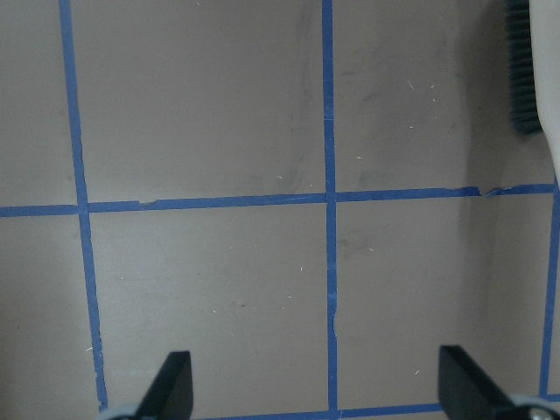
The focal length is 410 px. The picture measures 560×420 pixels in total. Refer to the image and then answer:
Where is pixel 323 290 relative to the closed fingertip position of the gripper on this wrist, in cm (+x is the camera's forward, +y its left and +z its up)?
(25.8, -3.1, -2.3)

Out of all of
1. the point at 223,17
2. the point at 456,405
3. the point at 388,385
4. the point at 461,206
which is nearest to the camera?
the point at 456,405

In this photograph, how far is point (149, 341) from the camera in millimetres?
418

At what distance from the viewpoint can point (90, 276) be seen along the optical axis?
0.404m

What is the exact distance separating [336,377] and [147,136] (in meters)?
0.315

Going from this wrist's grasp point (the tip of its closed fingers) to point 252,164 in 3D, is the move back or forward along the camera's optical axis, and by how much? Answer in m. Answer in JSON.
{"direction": "forward", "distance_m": 0.234}

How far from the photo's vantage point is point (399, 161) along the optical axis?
1.316 ft

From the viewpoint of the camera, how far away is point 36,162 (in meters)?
0.384

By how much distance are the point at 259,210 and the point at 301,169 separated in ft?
0.190

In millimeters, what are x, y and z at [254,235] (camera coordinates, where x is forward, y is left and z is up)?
(406, 27, -24)

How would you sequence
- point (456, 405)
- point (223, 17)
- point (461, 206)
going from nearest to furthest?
point (456, 405) < point (223, 17) < point (461, 206)

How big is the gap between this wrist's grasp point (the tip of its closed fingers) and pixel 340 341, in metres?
0.284

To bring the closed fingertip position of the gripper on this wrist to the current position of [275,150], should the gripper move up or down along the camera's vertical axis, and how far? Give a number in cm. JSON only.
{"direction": "up", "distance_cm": 11.6}

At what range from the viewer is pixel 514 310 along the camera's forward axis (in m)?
0.432

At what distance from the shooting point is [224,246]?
15.98 inches

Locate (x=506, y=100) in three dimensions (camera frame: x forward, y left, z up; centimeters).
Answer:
(39.7, -22.1, 10.9)

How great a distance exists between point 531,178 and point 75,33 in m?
0.461

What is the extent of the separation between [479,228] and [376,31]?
22.2 centimetres

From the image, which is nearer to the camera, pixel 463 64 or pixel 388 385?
pixel 463 64

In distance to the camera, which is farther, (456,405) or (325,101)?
(325,101)

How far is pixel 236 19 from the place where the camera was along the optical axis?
373 mm

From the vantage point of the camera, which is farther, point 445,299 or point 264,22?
point 445,299

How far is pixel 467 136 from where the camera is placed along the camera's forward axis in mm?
401

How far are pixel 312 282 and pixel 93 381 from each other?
251mm

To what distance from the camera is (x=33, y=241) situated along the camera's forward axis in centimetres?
39.6

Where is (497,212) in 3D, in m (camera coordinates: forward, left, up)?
(0.414, -0.221, -0.001)

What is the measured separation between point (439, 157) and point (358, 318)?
18.4cm
